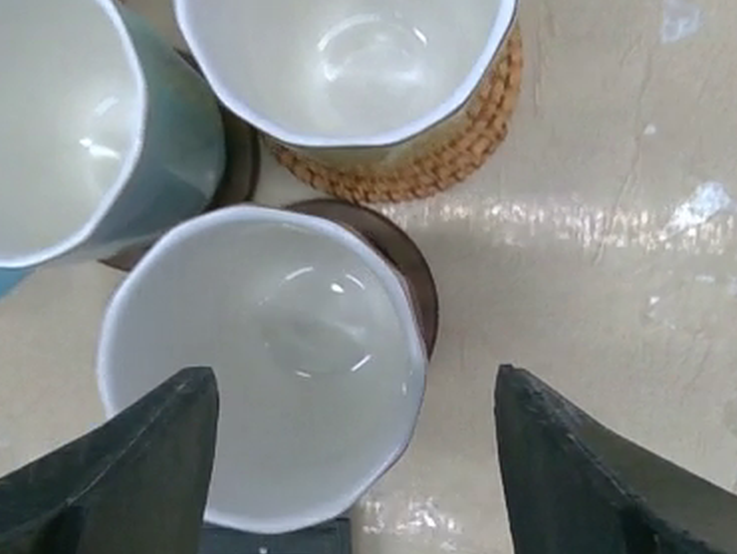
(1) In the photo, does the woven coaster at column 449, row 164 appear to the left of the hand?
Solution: no
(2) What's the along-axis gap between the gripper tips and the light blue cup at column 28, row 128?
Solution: 0.120 meters
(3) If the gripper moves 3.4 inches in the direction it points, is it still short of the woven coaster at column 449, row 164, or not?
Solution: yes
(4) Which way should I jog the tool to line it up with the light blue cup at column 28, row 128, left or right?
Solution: left
